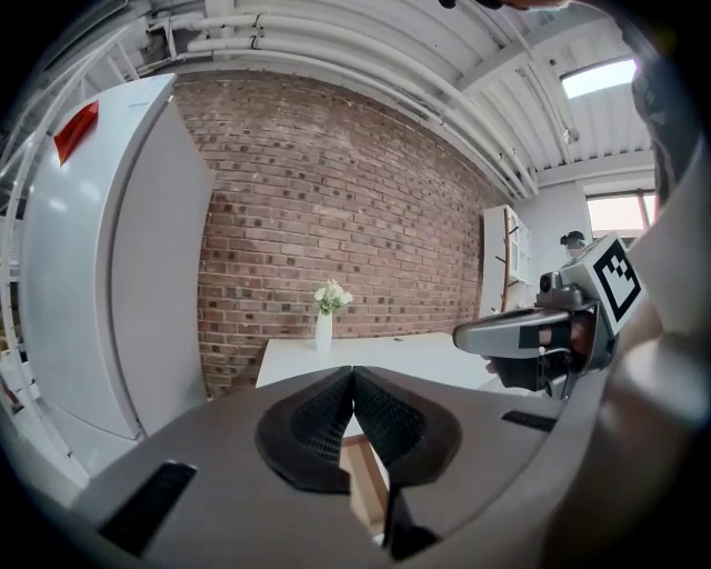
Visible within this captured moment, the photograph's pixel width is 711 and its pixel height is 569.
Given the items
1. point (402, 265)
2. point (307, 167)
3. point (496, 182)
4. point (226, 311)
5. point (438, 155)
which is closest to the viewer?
point (226, 311)

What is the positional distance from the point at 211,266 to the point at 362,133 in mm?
1227

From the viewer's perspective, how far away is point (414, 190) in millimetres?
1097

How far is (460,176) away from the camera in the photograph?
1333 mm

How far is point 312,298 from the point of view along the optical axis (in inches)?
34.17

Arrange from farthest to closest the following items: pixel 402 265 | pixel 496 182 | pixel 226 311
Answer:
pixel 496 182
pixel 402 265
pixel 226 311

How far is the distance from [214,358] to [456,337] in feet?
3.384

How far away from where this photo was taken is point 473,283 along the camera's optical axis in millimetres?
1442

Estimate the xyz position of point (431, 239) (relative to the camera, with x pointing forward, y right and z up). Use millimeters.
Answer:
(1176, 597, 341)

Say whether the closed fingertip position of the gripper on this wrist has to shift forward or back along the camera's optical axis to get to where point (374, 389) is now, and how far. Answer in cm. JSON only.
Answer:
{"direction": "back", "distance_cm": 2.6}

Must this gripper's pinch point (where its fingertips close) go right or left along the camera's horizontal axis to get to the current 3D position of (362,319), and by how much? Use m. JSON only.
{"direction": "right", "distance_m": 0.053}

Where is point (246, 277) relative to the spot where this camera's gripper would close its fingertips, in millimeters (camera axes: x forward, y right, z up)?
(626, -525, 89)

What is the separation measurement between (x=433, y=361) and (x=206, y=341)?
1131 millimetres

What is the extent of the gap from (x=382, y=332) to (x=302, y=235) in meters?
0.759

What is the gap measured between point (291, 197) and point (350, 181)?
36.2 centimetres

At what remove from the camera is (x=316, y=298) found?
66.8cm

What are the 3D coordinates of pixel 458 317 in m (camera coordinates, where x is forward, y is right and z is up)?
(1.366, 0.962, -0.298)

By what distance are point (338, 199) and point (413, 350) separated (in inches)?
36.86

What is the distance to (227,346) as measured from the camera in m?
0.710

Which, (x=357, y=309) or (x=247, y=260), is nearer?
(x=247, y=260)

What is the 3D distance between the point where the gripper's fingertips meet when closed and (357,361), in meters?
0.629

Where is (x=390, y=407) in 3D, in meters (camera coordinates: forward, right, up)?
(0.070, 0.018, -0.060)

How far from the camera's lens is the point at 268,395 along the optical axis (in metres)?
0.067

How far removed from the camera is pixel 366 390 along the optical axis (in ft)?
0.301

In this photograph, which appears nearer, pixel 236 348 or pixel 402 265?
pixel 236 348

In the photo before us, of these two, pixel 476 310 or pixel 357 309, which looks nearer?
pixel 357 309

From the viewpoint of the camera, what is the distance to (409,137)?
1072mm
